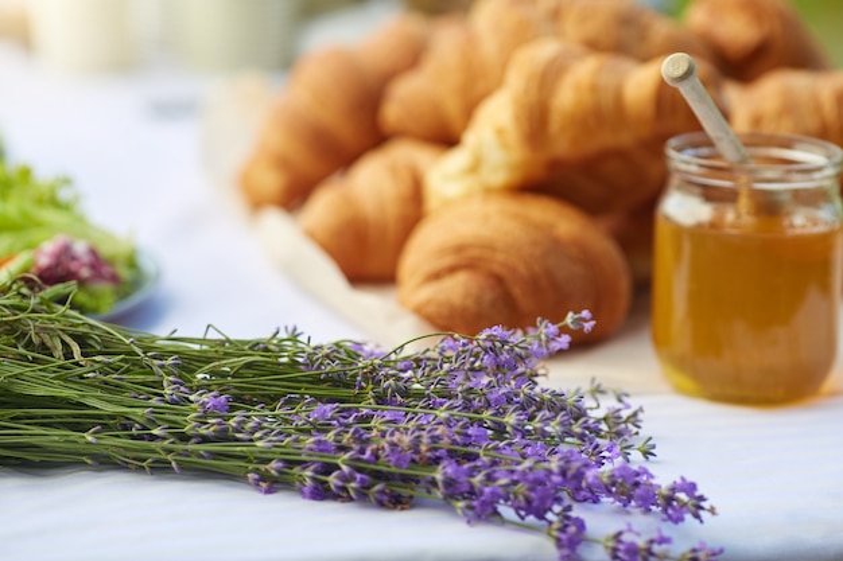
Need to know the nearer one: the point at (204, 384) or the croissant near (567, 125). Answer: The point at (204, 384) is nearer.
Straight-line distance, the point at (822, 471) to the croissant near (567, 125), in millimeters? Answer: Roughly 204 mm in a straight line.
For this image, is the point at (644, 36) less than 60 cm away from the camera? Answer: No
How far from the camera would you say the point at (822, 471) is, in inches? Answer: Around 23.4 in.
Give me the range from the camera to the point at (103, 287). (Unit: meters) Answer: About 0.709 m.
